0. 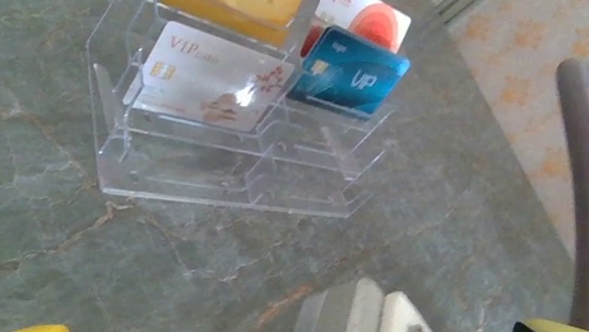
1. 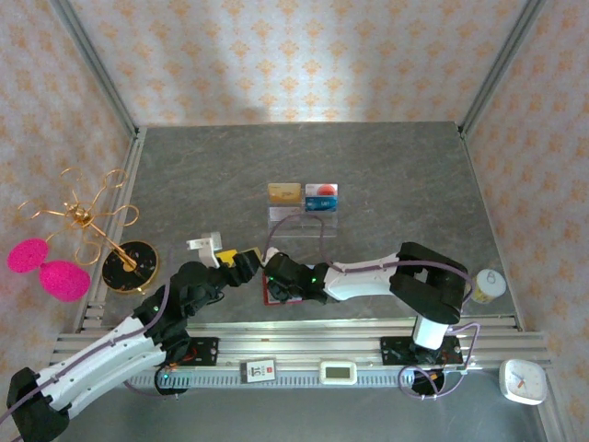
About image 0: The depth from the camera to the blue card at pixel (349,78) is 34.2cm.
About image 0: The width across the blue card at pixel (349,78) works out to 5.4cm.
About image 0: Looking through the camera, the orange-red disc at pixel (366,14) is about 33.8cm away.
